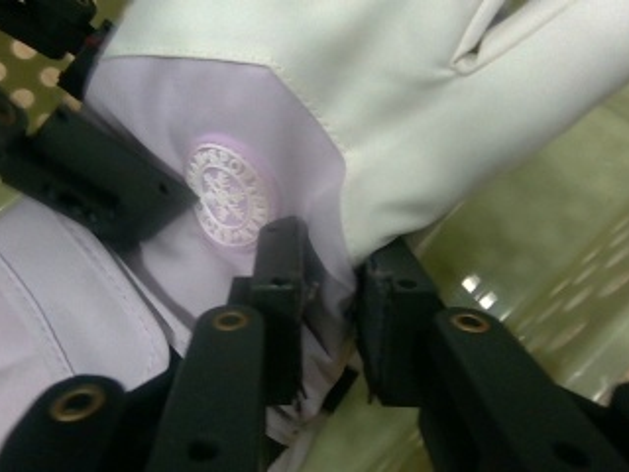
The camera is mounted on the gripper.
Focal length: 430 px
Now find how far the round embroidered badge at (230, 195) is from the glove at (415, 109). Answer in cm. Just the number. 4.1
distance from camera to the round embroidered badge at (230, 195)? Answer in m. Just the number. 0.093
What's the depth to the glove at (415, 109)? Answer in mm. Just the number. 78
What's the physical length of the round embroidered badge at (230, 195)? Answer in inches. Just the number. 0.9
